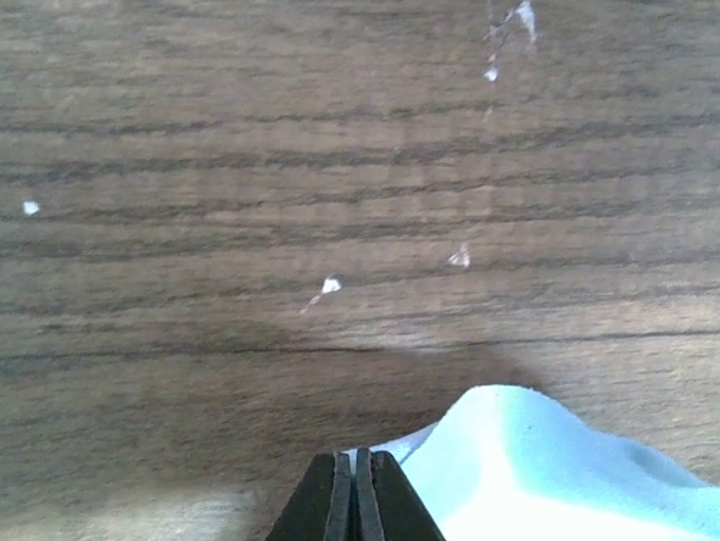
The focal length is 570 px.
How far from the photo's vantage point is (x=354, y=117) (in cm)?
13.6

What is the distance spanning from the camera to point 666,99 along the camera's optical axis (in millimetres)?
154

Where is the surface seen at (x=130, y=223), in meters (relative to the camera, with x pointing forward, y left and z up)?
(0.126, 0.052, 0.011)

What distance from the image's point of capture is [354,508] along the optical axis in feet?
0.250

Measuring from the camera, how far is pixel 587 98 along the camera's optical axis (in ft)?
0.489

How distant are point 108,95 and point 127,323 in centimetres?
5.1

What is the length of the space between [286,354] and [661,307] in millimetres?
103

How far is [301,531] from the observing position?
0.064 m

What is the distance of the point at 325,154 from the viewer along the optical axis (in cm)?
13.5

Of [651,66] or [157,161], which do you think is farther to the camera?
[651,66]

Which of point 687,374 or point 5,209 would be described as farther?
point 687,374

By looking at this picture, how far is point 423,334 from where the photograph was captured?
5.51 inches

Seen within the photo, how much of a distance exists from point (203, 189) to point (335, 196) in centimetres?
3.1

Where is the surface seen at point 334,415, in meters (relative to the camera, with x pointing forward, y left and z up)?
(0.136, 0.006, -0.035)

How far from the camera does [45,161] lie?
0.122 meters

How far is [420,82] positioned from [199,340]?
8.2 cm

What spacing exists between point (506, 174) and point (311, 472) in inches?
3.69

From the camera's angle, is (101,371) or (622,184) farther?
(622,184)

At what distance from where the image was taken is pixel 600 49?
15.0 centimetres

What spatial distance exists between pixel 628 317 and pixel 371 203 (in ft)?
0.252

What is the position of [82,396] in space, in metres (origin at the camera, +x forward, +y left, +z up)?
(0.124, 0.062, -0.028)
